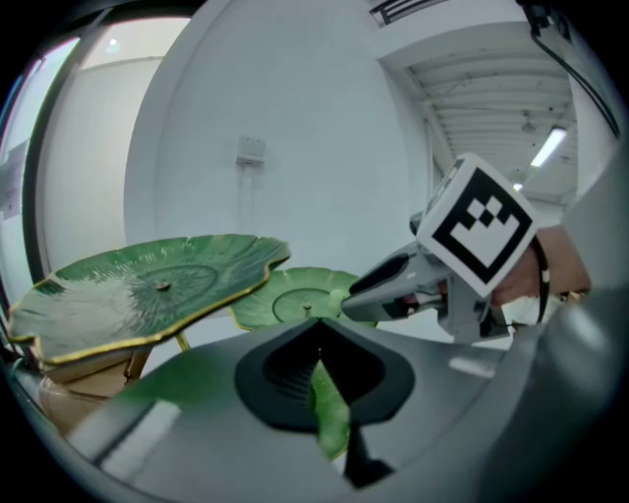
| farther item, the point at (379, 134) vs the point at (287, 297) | the point at (379, 134) |
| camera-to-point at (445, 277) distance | 8.6 centimetres |
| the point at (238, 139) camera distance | 36.6 centimetres |
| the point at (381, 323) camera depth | 37.4 centimetres |
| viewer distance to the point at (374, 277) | 18.4 centimetres |
